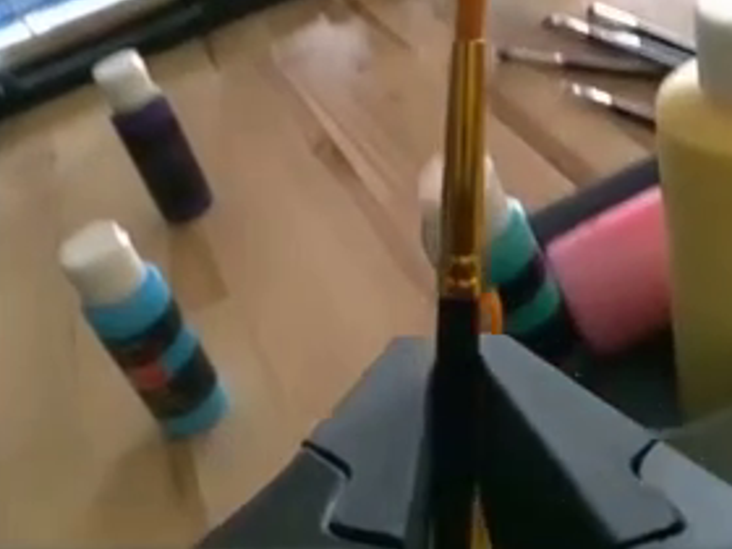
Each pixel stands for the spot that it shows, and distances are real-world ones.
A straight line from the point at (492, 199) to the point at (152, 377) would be 16 centimetres long.
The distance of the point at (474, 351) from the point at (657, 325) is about 24 centimetres.
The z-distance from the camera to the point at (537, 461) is 8 centimetres.
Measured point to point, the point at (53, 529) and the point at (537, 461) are 33 centimetres apart.
